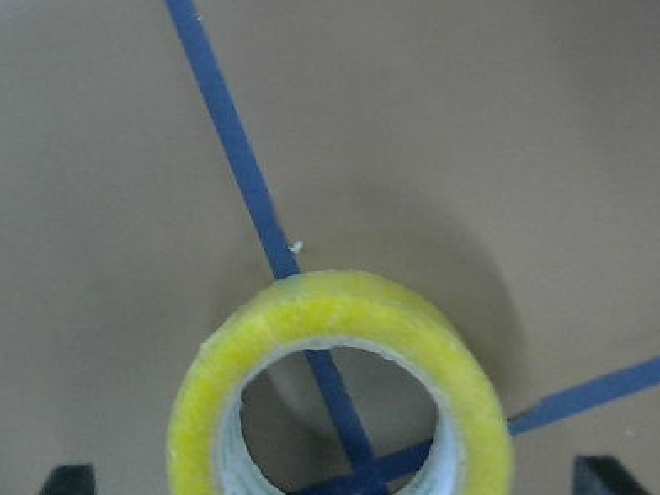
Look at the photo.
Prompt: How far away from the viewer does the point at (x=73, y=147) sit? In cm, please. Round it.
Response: approximately 30 centimeters

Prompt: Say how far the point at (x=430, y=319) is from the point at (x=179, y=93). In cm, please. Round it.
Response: approximately 13 centimeters

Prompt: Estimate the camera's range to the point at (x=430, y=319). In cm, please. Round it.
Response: approximately 26 centimeters

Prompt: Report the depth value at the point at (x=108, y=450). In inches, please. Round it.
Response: approximately 12 inches

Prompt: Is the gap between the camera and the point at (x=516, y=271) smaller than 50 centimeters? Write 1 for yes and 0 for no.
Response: 1

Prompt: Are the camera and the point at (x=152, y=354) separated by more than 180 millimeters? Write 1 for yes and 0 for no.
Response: 1

